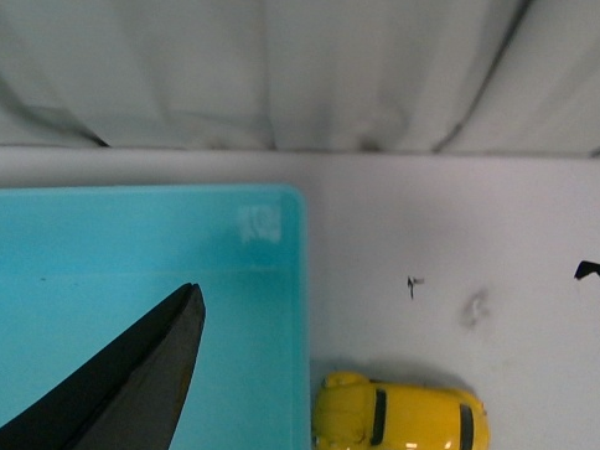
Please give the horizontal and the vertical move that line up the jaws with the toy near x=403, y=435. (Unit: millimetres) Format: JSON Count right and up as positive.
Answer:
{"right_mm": 21, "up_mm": -181}
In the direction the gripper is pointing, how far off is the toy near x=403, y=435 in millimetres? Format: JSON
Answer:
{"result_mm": 84}
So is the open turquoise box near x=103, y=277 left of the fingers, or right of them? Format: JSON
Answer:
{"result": "left"}
